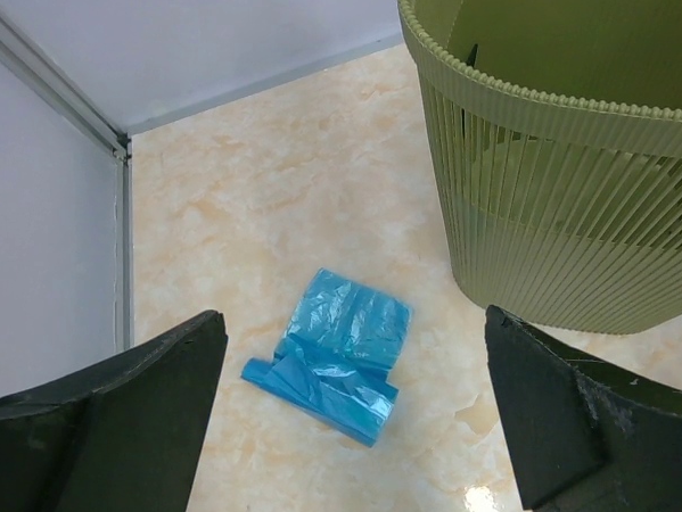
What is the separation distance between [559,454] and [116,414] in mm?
90

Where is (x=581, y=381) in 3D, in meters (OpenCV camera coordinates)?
(0.046, 0.024, 0.084)

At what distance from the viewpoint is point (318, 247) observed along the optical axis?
0.48 metres

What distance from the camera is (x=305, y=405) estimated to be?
0.39 meters

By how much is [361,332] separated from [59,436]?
1.201 ft

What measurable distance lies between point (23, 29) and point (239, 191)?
295mm

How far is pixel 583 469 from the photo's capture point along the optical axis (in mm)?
82

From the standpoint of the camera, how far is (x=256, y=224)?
0.51m

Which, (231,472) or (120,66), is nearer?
(231,472)

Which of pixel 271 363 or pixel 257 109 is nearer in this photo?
pixel 271 363

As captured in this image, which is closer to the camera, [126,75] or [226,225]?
[226,225]

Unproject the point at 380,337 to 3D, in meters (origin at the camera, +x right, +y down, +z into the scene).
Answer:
(0.038, 0.077, 0.419)

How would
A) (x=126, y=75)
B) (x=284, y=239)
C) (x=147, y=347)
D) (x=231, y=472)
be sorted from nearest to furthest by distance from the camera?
(x=147, y=347) < (x=231, y=472) < (x=284, y=239) < (x=126, y=75)

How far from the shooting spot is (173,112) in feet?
2.07

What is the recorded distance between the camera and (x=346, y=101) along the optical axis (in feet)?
1.83

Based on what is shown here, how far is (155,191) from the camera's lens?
56.8 cm

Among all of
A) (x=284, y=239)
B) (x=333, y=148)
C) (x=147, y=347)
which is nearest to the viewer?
(x=147, y=347)

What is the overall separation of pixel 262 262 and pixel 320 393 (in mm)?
168

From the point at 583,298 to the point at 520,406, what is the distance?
8.92 inches

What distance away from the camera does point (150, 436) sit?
3.78 inches

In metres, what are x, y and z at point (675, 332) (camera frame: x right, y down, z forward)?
(0.286, 0.066, 0.369)

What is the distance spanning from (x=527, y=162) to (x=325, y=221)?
12.77 inches

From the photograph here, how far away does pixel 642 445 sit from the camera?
6.5cm
